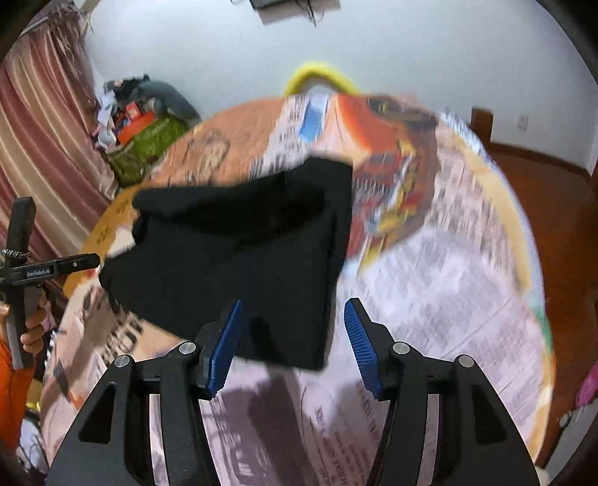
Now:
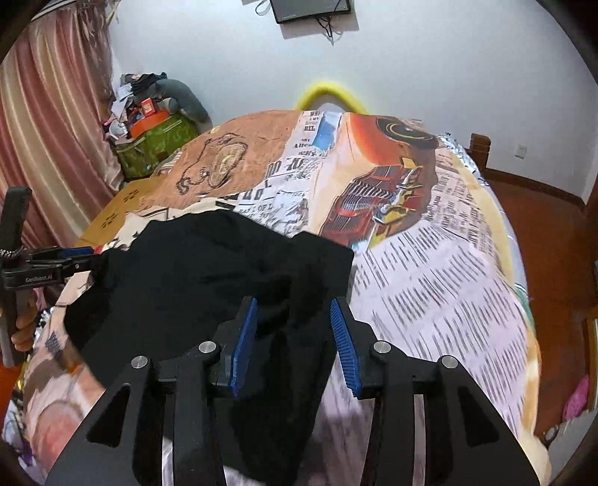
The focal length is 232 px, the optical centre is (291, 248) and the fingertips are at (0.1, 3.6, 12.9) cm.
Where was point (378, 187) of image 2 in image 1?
[373, 183]
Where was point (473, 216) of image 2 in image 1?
[484, 213]
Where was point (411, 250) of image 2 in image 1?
[412, 269]
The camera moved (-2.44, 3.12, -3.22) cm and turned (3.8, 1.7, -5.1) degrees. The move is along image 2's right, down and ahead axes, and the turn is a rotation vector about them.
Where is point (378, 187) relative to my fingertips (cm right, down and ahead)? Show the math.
Match in image 1: (373, 183)
Lens distortion: small
Corrected for the turn = (373, 183) rotated by (-3.8, -1.7, 5.1) degrees = (369, 207)
Parallax in y = 207 - 187 = 20 px
Pixels from centre = 207 - 248 = -41 px
Depth = (focal length * move down - pixels from centre * move ahead) / parallax = (232 * 3.12 - (-41) * (-3.22)) / 20 = (723.84 - 132.02) / 20 = 591.82 / 20 = 29.6 cm
Right of the camera ≈ 12.0 cm
Down from the camera ≈ -8.4 cm
From the fingertips = (right, down, depth) - fingertips = (12.0, -8.4, 29.6) - (0.1, 3.6, 12.9) = (11.9, -12.0, 16.7) cm
Would closing now pinch that exact spot? no
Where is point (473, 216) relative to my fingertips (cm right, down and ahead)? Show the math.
Match in image 1: (484, 213)
Lens distortion: too large to triangulate
Depth ≈ 21.0 cm
Right of the camera ≈ 21.5 cm
Down from the camera ≈ -3.8 cm
From the fingertips = (right, down, depth) - fingertips = (21.5, -3.8, 21.0) - (0.1, 3.6, 12.9) = (21.4, -7.4, 8.1) cm
Would closing now pinch that exact spot? no
